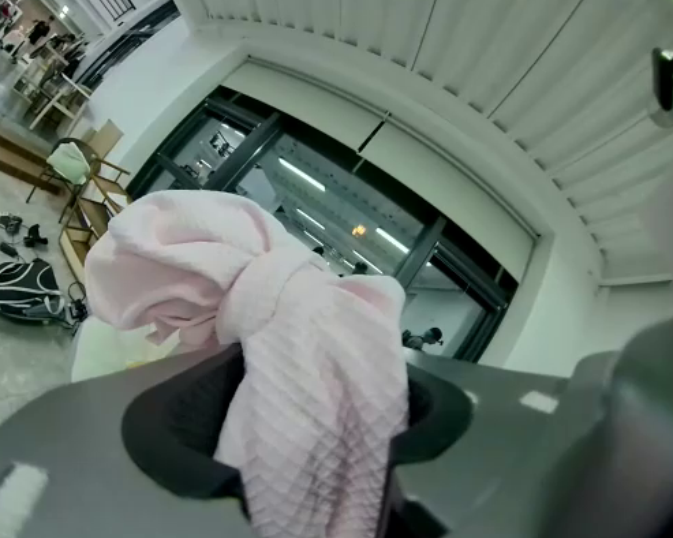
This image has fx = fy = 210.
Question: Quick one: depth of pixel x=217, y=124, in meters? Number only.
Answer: 1.690

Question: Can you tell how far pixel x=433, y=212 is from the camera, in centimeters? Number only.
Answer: 160.7

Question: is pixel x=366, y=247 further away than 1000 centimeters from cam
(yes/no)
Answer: No.

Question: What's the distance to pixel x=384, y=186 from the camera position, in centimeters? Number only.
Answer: 172.6

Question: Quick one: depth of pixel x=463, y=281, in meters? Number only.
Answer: 1.568

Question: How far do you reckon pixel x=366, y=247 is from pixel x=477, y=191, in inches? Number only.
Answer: 154.9

